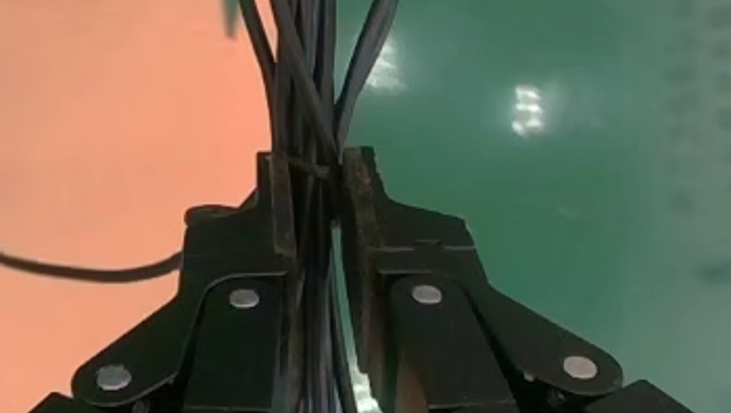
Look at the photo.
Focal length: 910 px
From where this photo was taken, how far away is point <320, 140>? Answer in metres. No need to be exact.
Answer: ~0.15 metres
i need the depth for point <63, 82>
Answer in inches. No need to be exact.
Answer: ~17 inches
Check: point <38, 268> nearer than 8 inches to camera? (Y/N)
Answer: N
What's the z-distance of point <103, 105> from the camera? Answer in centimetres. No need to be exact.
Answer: ~45 centimetres
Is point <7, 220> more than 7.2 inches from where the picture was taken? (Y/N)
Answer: Y
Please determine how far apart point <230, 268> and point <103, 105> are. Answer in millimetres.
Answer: ~349 millimetres
